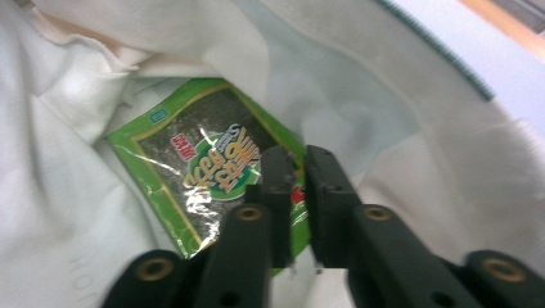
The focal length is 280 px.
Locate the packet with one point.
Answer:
(294, 193)

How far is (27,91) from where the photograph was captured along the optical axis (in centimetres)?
16.4

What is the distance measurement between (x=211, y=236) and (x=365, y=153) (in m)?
0.105

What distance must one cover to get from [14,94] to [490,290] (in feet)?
0.718

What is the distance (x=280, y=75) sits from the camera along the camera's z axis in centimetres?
17.6

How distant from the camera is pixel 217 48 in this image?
193mm

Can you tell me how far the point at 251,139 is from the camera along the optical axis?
20.5 centimetres

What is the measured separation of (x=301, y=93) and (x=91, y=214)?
147 mm

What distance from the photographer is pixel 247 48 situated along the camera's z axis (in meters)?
0.178

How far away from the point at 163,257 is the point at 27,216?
137 mm

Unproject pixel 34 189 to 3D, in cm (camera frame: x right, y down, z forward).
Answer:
(-12.8, 1.9, 15.0)

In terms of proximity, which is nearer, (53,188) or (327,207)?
(327,207)

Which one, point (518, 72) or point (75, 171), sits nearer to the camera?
point (75, 171)

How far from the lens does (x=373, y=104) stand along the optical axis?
0.440 feet

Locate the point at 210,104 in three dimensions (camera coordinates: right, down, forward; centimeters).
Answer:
(-4.7, -3.7, 21.3)

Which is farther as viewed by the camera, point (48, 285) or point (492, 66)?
point (492, 66)

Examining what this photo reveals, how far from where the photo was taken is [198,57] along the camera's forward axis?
203 mm

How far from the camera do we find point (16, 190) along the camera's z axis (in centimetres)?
14.4
